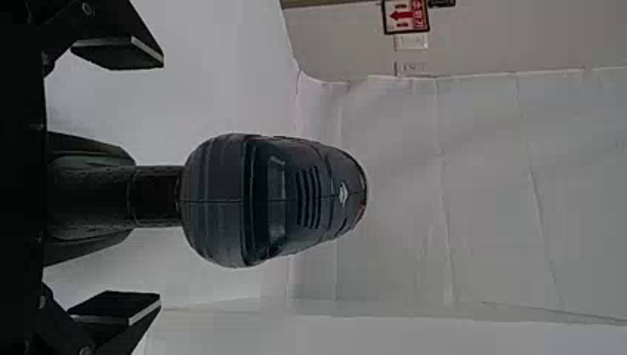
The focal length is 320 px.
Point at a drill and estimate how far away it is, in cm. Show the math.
Location: (274, 200)
Edge pixels: (273, 136), (273, 258)
Apparent size = 258 - 136 = 122 px
Real size ≈ 3.9 cm
Distance from the camera = focal length × real size / apparent size = 320 × 3.9 / 122 = 10.2 cm
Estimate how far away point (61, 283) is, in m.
0.187
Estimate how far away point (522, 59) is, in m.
1.119
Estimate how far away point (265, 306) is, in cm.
34.8
